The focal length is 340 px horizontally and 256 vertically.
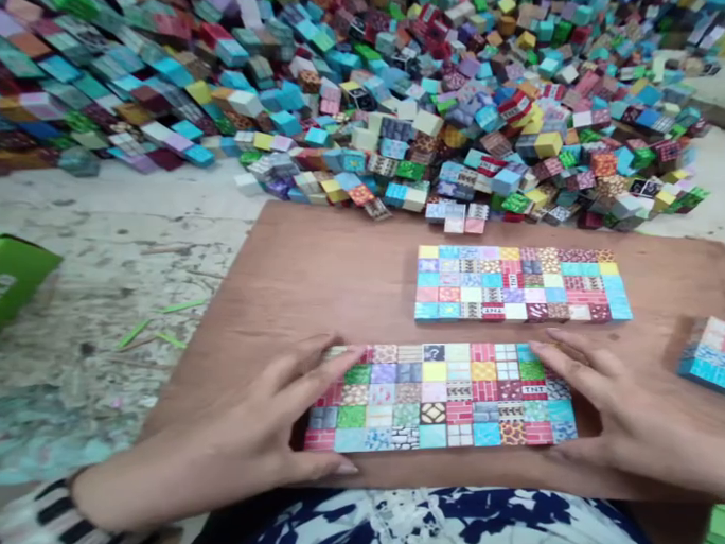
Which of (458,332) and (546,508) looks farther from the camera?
(458,332)

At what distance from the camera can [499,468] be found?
226 millimetres

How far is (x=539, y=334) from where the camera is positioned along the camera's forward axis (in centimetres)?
28.3

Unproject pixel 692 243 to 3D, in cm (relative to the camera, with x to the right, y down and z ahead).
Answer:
(37.6, -4.9, 30.5)

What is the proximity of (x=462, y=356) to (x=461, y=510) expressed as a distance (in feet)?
0.427

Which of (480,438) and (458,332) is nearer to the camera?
(480,438)

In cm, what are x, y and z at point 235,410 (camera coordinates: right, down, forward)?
(-7.2, 11.1, 22.7)

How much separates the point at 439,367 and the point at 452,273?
11.6 centimetres

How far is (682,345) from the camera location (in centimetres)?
24.5

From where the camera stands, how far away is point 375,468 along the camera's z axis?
0.248 m

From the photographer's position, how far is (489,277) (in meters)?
0.303

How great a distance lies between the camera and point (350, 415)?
258mm

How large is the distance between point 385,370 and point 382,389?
0.75 inches

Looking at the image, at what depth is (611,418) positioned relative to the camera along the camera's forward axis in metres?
0.178

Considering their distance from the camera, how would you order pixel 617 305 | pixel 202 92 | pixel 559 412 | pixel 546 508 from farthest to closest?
pixel 202 92 → pixel 617 305 → pixel 559 412 → pixel 546 508

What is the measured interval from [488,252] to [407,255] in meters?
0.084

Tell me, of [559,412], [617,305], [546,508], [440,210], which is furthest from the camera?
[440,210]

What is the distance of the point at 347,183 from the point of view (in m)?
0.356

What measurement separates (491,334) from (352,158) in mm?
250

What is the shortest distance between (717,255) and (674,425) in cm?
29.6

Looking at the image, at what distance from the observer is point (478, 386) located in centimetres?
24.9

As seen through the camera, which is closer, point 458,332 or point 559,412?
point 559,412

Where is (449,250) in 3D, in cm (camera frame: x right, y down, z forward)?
(8.7, -3.0, 32.9)
